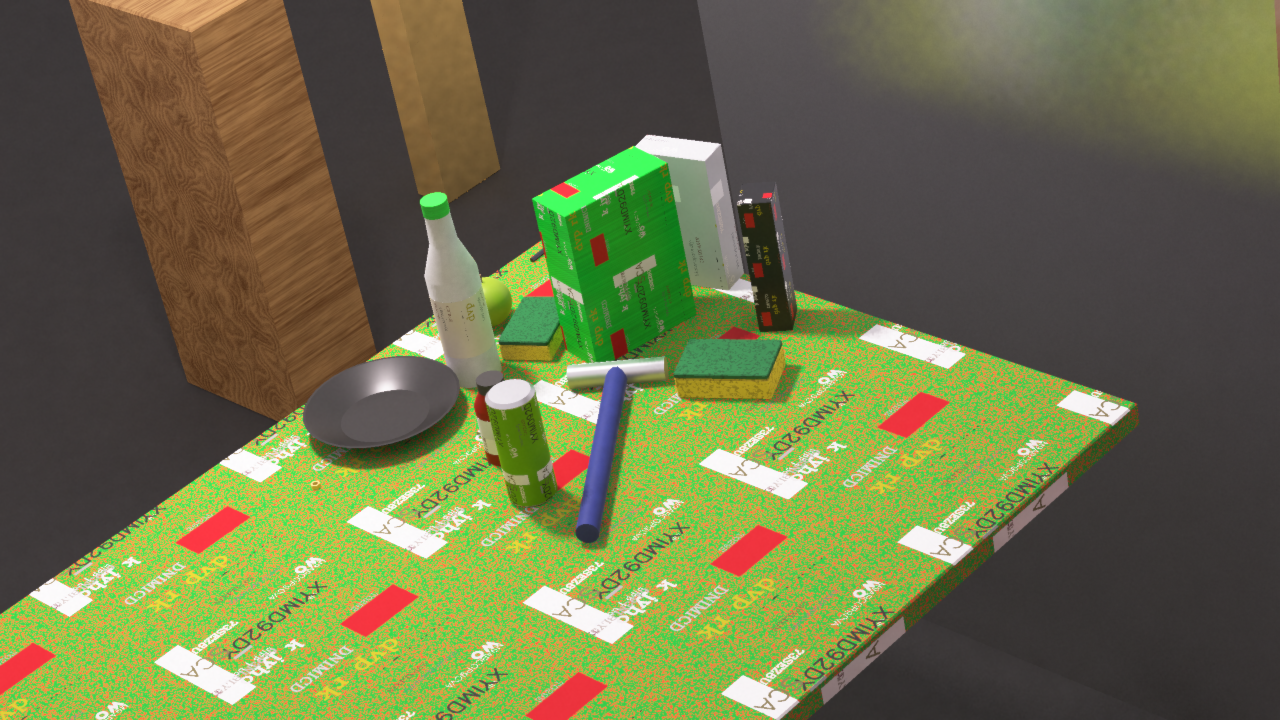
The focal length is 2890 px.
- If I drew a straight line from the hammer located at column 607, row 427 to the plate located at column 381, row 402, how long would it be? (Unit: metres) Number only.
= 0.30
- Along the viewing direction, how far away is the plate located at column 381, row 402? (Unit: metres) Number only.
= 3.27
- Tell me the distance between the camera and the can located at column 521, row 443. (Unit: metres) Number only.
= 3.01
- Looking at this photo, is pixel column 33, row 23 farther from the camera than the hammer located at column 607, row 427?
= yes
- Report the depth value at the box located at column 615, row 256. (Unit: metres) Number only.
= 3.21
